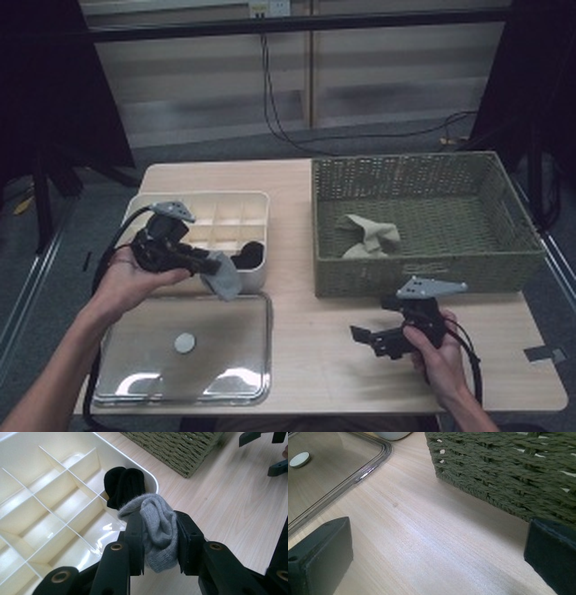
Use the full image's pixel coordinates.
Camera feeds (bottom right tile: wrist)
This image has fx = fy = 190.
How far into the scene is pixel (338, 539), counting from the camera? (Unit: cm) The camera is 7.6 centimetres from pixel (338, 539).
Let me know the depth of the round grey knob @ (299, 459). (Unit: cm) Roughly 30.0 centimetres from the viewpoint.
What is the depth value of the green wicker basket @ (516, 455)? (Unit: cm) 11.6 centimetres.
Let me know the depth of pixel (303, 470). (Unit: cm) Approximately 28.6 centimetres.
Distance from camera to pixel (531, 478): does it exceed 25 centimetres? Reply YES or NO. NO
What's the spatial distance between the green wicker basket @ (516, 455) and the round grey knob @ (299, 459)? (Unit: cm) Around 33.0 centimetres.
